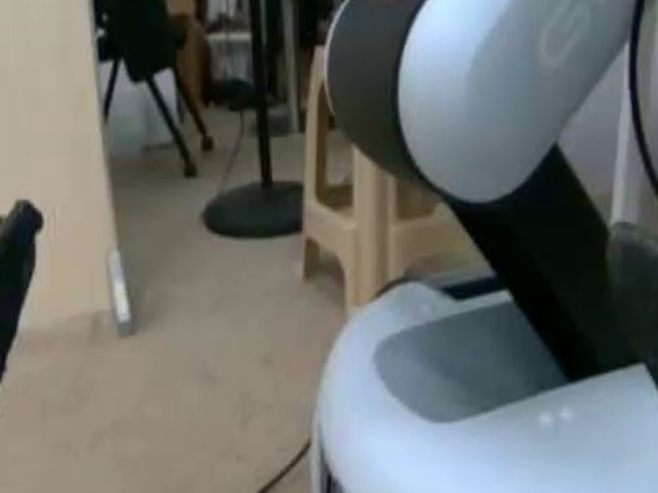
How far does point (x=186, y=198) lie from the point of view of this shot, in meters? 2.194 m
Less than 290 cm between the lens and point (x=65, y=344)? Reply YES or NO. YES
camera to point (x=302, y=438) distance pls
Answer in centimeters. 103.7 cm
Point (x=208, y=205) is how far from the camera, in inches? 80.7 in
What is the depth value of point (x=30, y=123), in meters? 1.334 m
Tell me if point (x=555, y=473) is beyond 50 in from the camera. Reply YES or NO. NO
